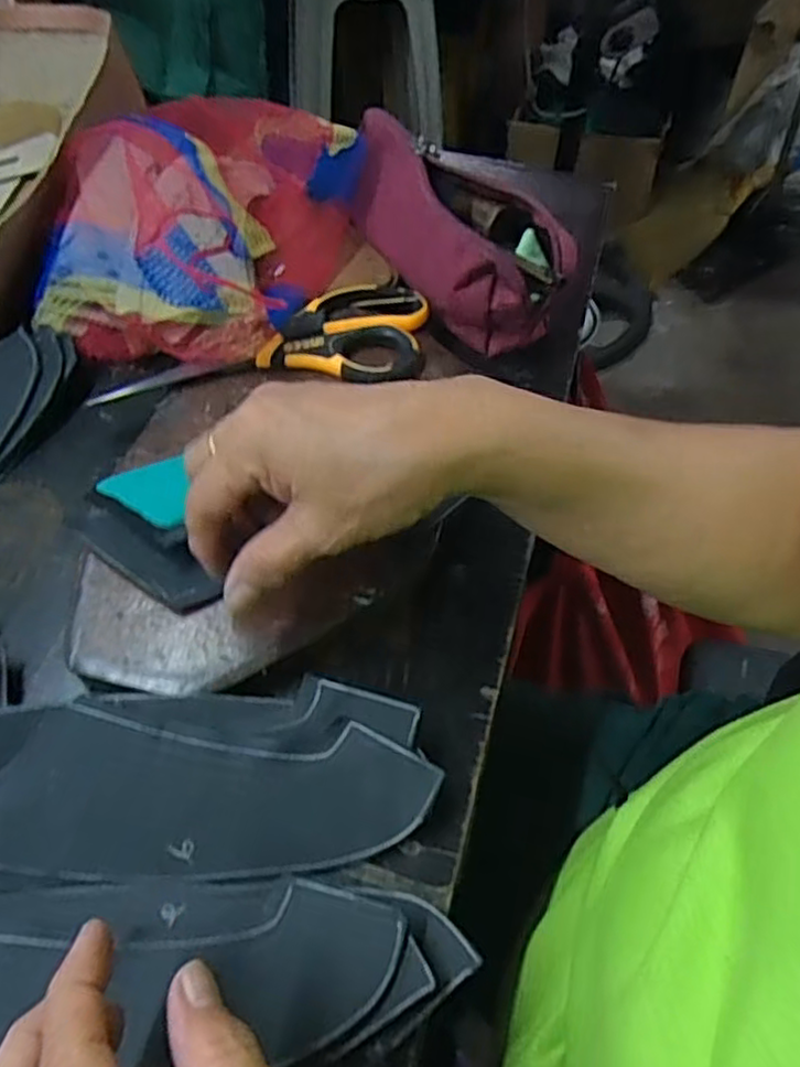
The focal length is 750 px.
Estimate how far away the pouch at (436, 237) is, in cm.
50.1
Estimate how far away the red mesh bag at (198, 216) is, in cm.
51.0
